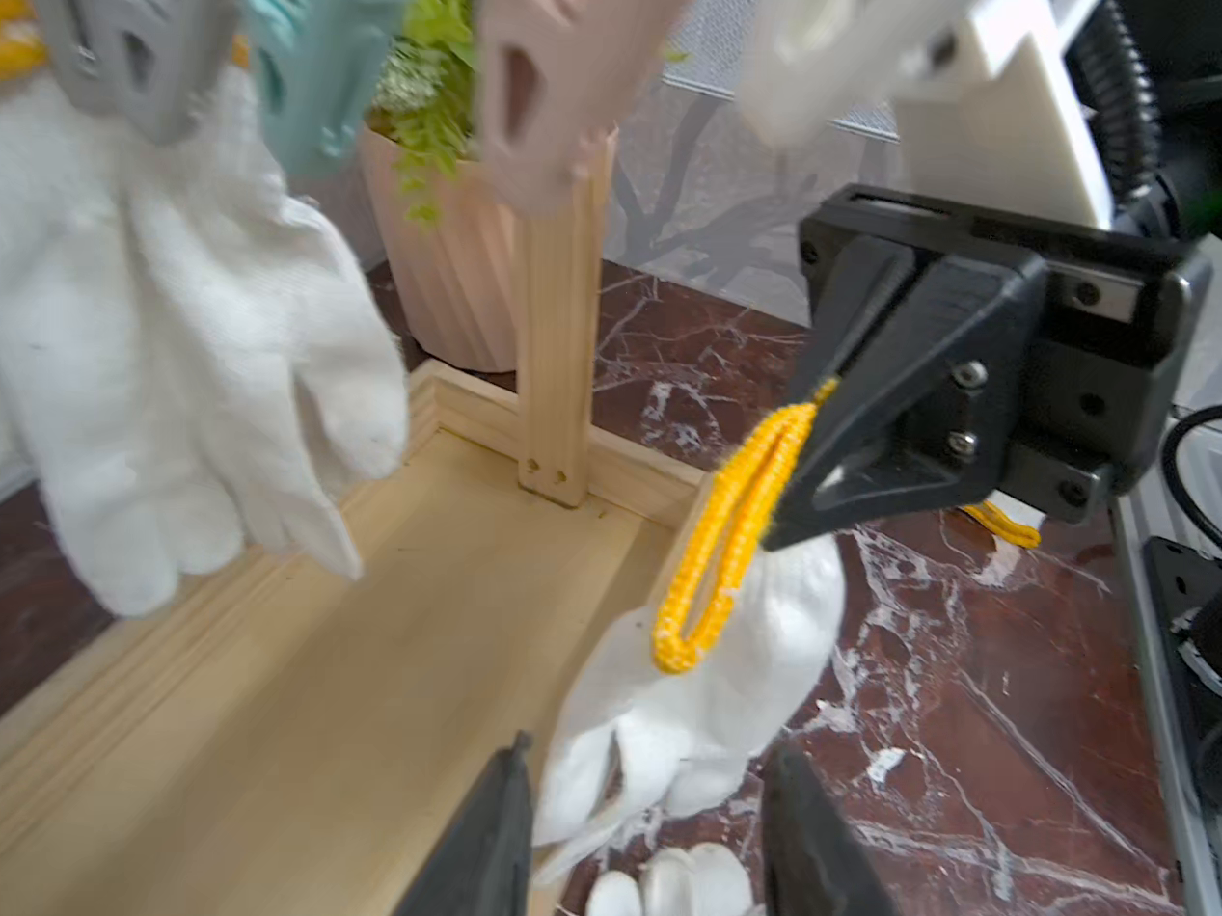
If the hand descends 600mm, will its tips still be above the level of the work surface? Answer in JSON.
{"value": false}
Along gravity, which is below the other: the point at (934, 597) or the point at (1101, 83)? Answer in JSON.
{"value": "point at (934, 597)"}
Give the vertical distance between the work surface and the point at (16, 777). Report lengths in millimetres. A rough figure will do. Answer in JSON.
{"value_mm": 37}
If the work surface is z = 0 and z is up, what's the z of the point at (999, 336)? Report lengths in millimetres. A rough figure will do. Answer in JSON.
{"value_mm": 276}
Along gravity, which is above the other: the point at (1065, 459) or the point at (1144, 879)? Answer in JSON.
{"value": "point at (1065, 459)"}
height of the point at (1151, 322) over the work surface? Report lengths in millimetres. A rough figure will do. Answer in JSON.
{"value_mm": 286}
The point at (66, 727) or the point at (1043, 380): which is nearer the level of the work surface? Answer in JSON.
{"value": "point at (66, 727)"}
